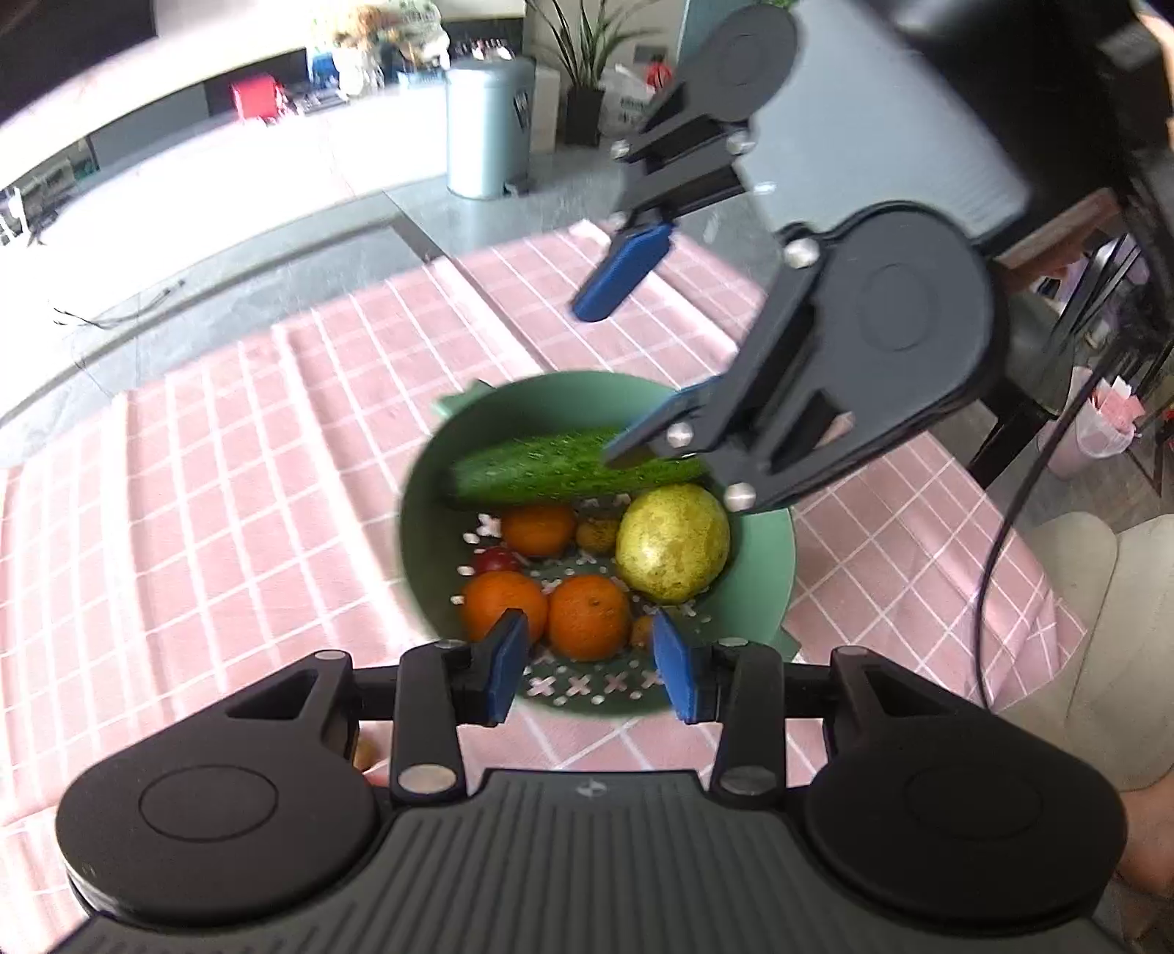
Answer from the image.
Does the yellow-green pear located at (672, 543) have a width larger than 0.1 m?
no
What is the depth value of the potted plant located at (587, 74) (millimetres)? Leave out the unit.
1499
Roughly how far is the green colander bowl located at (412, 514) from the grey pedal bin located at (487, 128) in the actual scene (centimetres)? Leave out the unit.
138.7
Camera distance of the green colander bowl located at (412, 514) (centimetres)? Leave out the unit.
25.0
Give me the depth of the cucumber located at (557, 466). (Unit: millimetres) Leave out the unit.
272
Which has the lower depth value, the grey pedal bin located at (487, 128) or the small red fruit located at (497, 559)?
small red fruit
